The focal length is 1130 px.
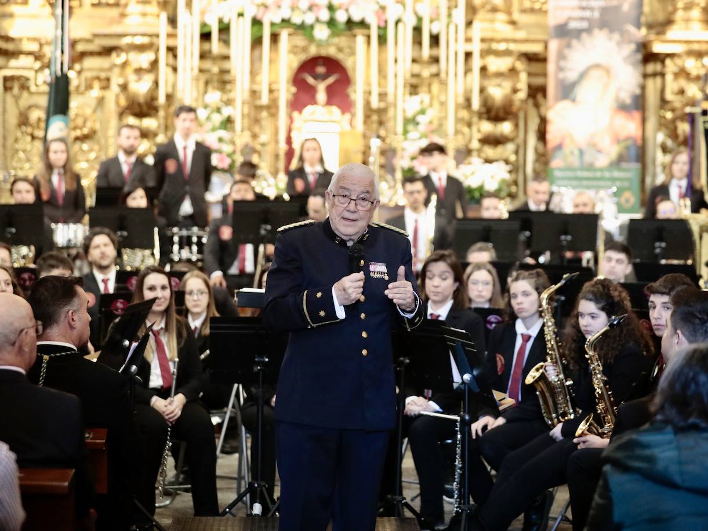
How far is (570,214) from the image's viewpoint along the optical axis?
9.76 meters

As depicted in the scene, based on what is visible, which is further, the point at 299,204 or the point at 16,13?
the point at 16,13

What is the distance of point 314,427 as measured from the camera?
13.7ft

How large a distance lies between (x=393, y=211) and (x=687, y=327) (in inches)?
254

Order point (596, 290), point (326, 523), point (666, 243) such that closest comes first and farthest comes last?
point (326, 523) → point (596, 290) → point (666, 243)

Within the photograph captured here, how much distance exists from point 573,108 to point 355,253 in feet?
31.4

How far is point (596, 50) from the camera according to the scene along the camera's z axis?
13.1 meters

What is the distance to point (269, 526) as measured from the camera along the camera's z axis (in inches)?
212

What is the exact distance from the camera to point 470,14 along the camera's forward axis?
14.1 meters

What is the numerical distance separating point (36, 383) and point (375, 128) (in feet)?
30.2

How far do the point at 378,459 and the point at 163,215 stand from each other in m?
7.23

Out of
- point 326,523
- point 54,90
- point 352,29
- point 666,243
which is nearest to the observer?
point 326,523

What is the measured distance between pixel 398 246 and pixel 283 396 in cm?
72

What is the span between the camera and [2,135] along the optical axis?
13.8 meters

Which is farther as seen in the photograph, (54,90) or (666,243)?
(54,90)

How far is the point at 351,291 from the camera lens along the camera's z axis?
397cm

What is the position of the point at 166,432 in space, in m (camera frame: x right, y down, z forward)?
(-1.03, 0.91, 6.17)

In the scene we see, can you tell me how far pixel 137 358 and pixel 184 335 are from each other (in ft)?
4.24

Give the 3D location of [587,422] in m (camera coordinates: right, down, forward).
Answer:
(1.13, 0.76, 5.48)

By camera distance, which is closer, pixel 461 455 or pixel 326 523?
pixel 326 523

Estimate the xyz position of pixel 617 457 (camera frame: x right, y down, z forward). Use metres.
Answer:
(0.73, 0.53, 3.14)

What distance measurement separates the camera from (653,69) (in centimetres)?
1385

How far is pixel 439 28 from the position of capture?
1324cm
